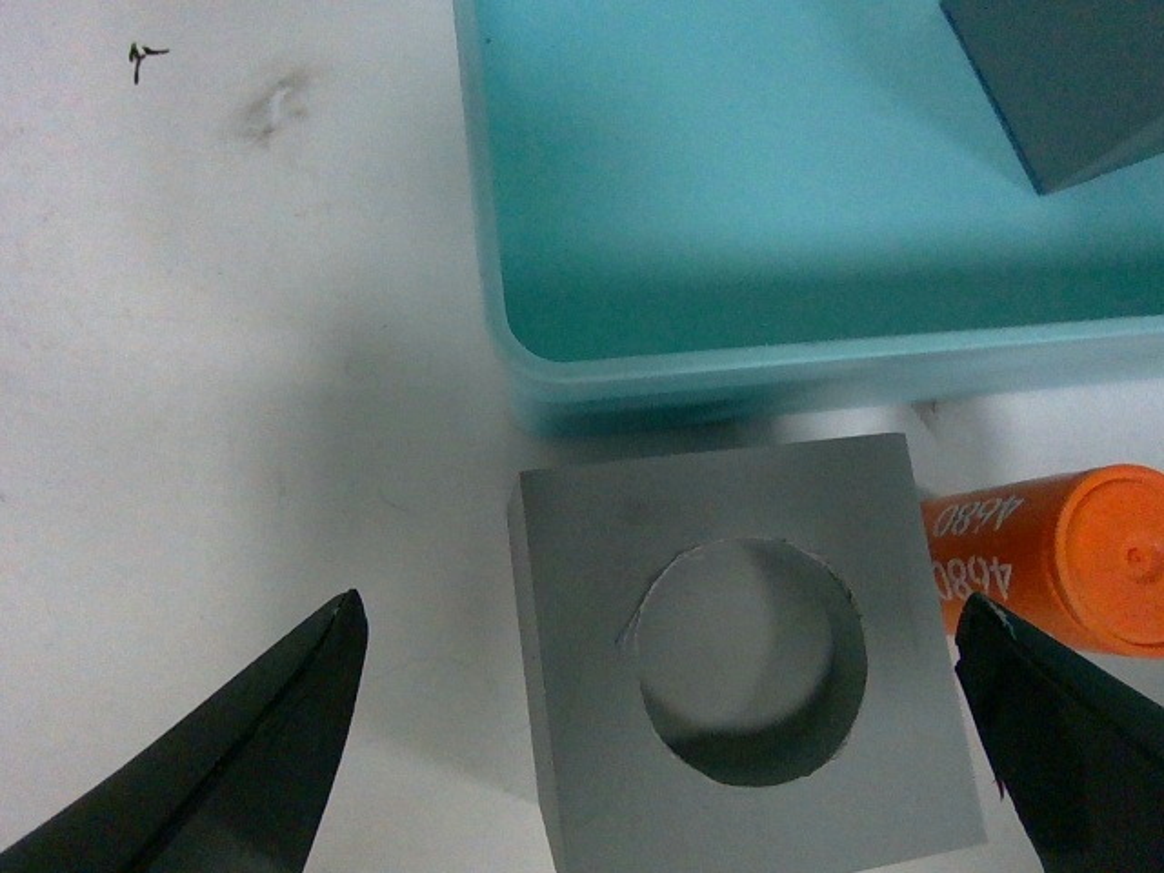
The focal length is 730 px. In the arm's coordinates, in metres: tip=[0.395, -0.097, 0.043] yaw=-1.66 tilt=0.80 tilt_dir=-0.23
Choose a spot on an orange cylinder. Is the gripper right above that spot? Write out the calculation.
Orange cylinder: pixel (1064, 550)
Where the gripper would land: (588, 613)
Error right in the picture ≈ 0.110 m
Error up in the picture ≈ 0.016 m
Picture right, in the arm's axes = (cos(yaw), sin(yaw)) = (cos(-1.66), sin(-1.66)) = (-0.089, -0.996)
Picture up, in the arm's axes = (-sin(yaw), cos(yaw)) = (0.996, -0.089)
Move = error right × picture right + error up × picture up = 0.110 × (-0.089, -0.996) + 0.016 × (0.996, -0.089) = (0.006, -0.111) m
Goal = tip + move = (0.395, -0.097) + (0.006, -0.111) = (0.401, -0.208) m
Distance to move = √(0.006² + (-0.111)²) = 0.111 m
Lined up (within 0.02 m)? 0.111 ≥ 0.02, so no
